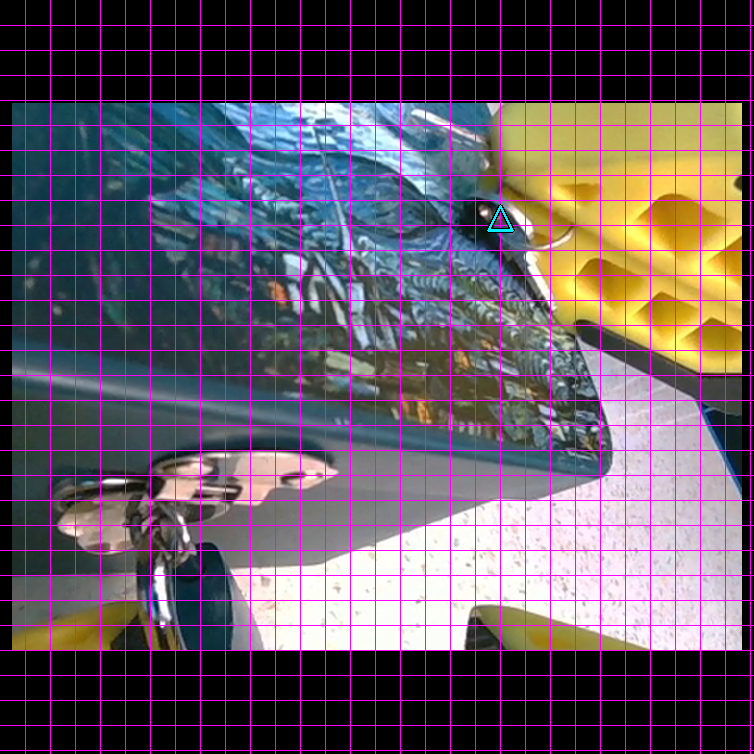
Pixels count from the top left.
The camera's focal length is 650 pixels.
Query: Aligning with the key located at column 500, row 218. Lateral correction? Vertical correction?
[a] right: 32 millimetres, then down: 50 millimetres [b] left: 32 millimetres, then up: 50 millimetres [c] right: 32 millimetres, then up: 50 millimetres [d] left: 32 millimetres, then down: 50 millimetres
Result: [c]
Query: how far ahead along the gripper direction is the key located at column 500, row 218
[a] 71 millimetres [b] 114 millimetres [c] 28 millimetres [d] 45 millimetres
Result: [d]
